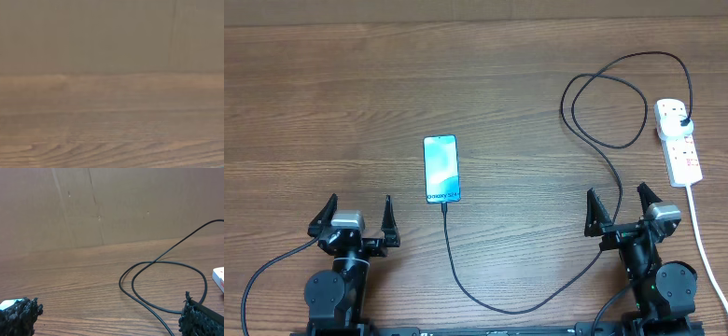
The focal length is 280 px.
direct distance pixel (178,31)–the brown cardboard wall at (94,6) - 18.1 centimeters
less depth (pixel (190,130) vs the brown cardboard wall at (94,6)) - pixel (190,130)
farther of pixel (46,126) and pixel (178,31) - pixel (178,31)
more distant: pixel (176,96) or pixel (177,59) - pixel (177,59)
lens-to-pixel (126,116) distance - 46.5 centimeters
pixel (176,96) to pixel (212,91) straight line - 8.0 centimeters
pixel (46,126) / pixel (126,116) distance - 12.8 centimeters
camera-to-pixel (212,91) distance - 55.4 centimeters
